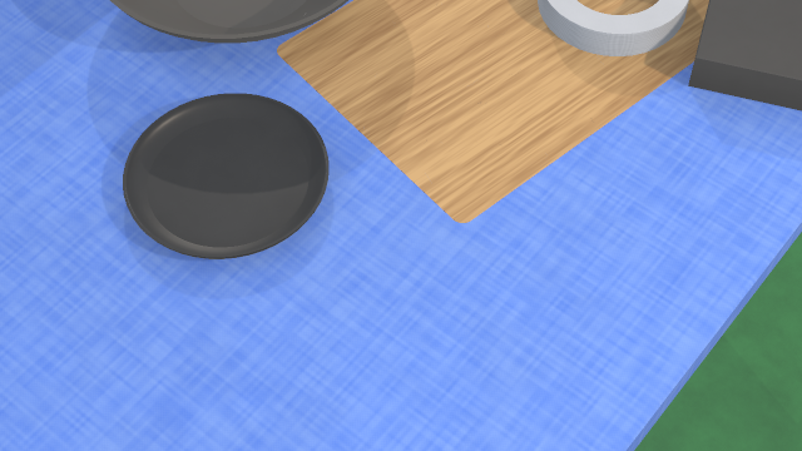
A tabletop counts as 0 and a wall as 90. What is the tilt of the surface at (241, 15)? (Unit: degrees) 0
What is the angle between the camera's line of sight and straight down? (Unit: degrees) 35
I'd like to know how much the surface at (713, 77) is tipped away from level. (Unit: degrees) 90
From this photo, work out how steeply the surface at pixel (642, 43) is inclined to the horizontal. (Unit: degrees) 90
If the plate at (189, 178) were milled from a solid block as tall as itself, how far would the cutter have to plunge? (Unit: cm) 1
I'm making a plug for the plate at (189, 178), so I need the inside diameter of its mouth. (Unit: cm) 14
